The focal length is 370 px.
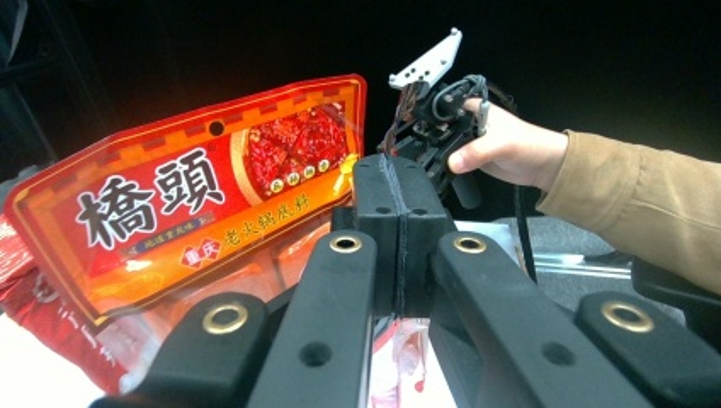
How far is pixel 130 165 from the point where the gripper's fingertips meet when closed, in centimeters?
13.1

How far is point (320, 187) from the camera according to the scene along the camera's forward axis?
9.76 inches

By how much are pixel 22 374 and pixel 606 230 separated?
0.57 m

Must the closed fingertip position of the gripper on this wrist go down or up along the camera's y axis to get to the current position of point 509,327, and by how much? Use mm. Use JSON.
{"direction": "down", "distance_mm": 23}

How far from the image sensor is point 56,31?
1053mm

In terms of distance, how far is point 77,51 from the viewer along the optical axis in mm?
1114

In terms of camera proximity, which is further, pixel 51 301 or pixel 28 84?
pixel 28 84

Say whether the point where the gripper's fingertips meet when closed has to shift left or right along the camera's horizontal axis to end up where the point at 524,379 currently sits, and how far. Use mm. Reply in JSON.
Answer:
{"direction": "right", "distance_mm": 16}

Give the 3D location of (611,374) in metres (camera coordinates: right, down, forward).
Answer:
(0.033, 0.022, 0.047)

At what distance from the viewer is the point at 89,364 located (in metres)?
0.23

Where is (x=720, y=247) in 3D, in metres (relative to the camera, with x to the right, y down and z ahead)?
(0.319, 0.038, 0.325)

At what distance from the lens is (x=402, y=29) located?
2.875 feet

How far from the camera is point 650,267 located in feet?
1.32

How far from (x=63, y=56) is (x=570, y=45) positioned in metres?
1.37

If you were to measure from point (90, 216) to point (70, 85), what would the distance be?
1.31m

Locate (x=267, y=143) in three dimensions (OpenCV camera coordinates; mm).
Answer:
(-54, -35, 214)

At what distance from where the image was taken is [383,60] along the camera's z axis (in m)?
0.93

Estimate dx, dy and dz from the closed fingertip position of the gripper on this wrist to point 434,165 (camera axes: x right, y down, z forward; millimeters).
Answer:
(62, -31, 227)

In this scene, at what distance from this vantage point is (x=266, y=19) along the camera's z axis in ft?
3.28

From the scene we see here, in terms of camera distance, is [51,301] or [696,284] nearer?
[51,301]

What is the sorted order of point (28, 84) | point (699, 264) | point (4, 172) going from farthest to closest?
point (4, 172) → point (28, 84) → point (699, 264)

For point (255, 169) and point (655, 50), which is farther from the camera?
point (655, 50)

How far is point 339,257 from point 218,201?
152 millimetres

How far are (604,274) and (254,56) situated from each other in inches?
56.00

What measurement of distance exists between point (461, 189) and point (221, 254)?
0.27 m

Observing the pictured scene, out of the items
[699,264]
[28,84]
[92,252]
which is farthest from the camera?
[28,84]

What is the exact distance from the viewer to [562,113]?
2.748ft
